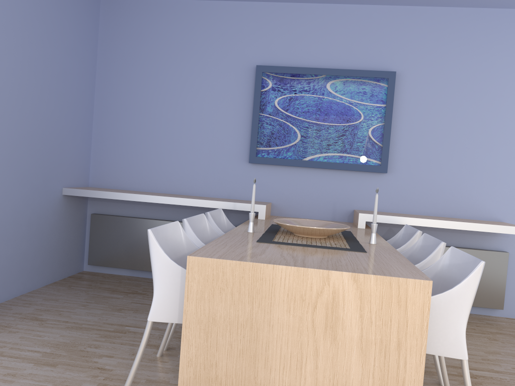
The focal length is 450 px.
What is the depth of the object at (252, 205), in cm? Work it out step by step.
Edges: (255, 178), (250, 232)
Physical span: about 34.5 cm
Span in the image = sqrt((255 - 250)^2 + (232 - 178)^2) = 54 px
Distance from the camera = focal length * physical span / span in the image = 450 * 34.5 / 54 = 287.5 cm
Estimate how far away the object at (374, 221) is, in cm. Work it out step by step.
Edges: (377, 188), (372, 244)
Physical span: about 34.5 cm
Span in the image = sqrt((377 - 372)^2 + (244 - 188)^2) = 56 px
Distance from the camera = focal length * physical span / span in the image = 450 * 34.5 / 56 = 277.2 cm
